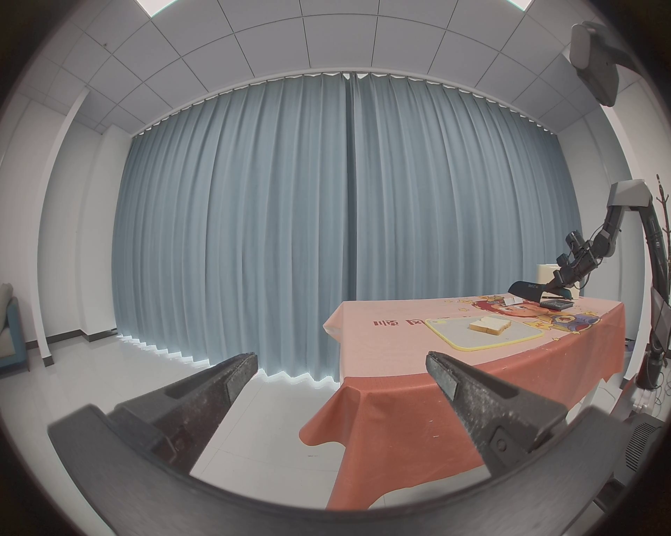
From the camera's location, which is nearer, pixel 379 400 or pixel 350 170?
pixel 379 400

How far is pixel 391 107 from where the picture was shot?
1142mm

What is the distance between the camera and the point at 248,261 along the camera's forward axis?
1200mm

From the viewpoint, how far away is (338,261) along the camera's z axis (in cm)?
115.3

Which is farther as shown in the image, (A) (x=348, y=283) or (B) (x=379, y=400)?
(A) (x=348, y=283)

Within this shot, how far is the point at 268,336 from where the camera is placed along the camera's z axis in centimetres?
121.5

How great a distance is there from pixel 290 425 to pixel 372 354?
3.330ft

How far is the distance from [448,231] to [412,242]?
28.8 cm

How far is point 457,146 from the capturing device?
110.0 cm

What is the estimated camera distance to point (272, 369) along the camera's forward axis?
1.226 m

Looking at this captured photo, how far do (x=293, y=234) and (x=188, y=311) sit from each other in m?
1.114

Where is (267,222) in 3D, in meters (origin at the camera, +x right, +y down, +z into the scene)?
(-0.463, -0.308, 1.174)

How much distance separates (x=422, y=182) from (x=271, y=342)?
157.6 centimetres

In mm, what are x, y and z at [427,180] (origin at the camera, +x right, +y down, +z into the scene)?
(658, -619, 1134)

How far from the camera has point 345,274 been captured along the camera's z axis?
3.773ft

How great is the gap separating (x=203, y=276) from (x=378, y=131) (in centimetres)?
172.6

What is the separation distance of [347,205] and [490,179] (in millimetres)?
1194

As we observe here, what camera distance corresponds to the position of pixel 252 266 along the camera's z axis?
3.941ft

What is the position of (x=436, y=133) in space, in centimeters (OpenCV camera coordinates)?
(79.8, -106.1, 111.3)

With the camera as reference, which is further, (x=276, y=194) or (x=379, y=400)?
(x=276, y=194)

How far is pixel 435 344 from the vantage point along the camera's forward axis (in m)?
0.308
